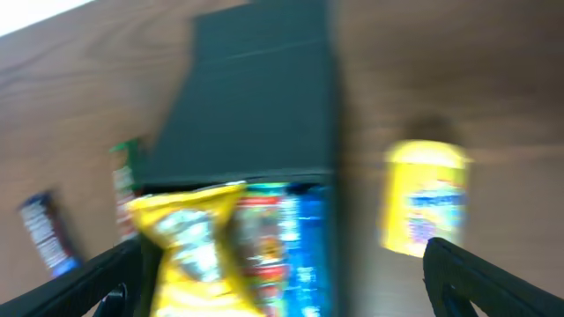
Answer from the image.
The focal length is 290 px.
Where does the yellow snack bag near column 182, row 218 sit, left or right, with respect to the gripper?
Left

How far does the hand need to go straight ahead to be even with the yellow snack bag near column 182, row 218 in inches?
5.8 inches

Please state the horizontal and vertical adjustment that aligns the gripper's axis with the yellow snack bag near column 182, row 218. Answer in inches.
Left 3.6 inches and down 3.7 inches

